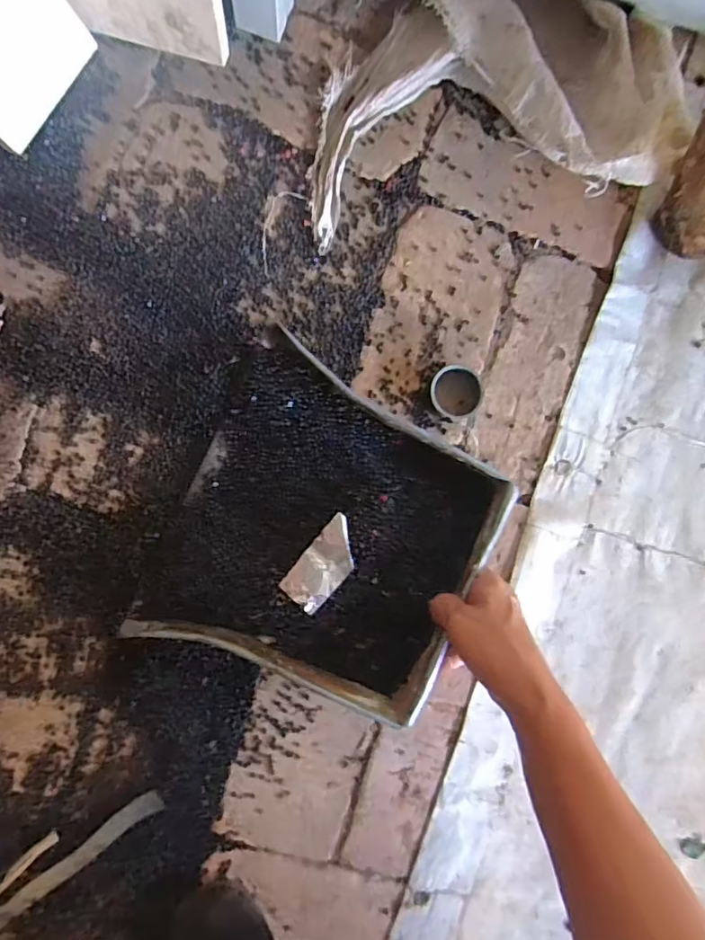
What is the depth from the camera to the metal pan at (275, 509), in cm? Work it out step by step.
Opposite edges: (281, 327), (139, 639)
Real span across the view ≈ 27.3 cm
Span in the image = √((281 - 139)² + (639 - 327)²) = 343 px
Focal length ≈ 550 px
Distance = focal length × real span / span in the image = 550 × 27.3 / 343 = 43.8 cm
